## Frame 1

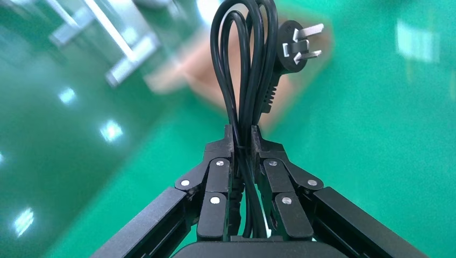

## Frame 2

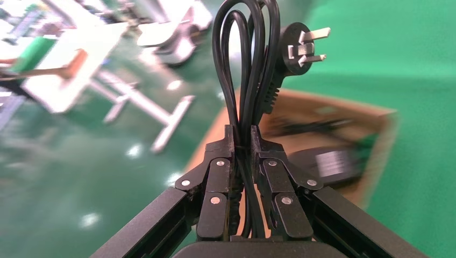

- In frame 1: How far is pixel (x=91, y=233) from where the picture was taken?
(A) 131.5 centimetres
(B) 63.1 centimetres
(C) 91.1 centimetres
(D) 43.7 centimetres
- (D) 43.7 centimetres
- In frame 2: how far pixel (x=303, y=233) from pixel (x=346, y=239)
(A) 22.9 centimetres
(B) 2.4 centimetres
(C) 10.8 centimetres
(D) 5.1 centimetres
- (B) 2.4 centimetres
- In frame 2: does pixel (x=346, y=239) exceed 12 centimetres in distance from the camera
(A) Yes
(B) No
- (B) No
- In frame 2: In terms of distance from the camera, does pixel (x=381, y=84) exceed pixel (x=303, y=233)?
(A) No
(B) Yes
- (B) Yes
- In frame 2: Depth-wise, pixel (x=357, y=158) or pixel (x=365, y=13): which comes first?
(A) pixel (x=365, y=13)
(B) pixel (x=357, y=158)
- (B) pixel (x=357, y=158)
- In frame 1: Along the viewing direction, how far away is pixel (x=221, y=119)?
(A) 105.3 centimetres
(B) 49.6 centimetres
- (B) 49.6 centimetres
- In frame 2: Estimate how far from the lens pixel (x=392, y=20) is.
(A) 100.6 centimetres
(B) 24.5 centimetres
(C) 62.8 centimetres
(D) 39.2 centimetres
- (D) 39.2 centimetres
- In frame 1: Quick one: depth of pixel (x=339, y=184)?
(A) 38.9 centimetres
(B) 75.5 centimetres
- (A) 38.9 centimetres
